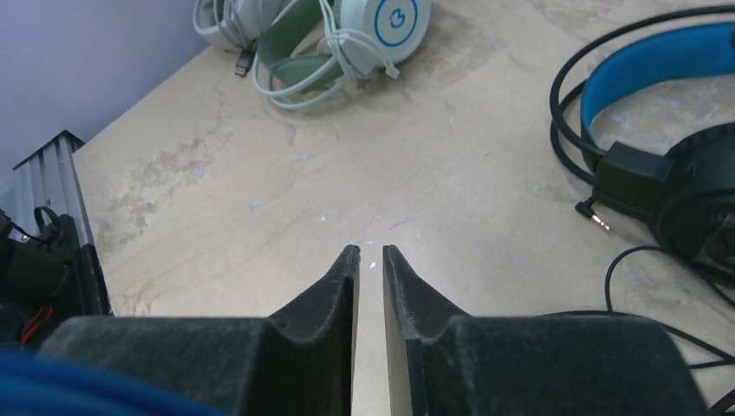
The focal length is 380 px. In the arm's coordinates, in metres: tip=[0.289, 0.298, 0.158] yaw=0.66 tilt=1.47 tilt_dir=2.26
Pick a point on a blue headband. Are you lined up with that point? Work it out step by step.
Blue headband: at (659, 52)
Where the gripper would land if lowered straight down: (439, 341)
Error right in the picture ≈ 0.193 m
Error up in the picture ≈ 0.185 m
Picture right, in the arm's axes = (cos(yaw), sin(yaw)) = (cos(0.66), sin(0.66)) = (0.790, 0.613)
Picture up, in the arm's axes = (-sin(yaw), cos(yaw)) = (-0.613, 0.790)
Move = error right × picture right + error up × picture up = 0.193 × (0.790, 0.613) + 0.185 × (-0.613, 0.790) = (0.039, 0.264) m
New position = tip + move = (0.289, 0.298) + (0.039, 0.264) = (0.328, 0.562) m
Distance to move = √(0.039² + 0.264²) = 0.267 m
Lined up (within 0.02 m)? 0.267 ≥ 0.02, so no
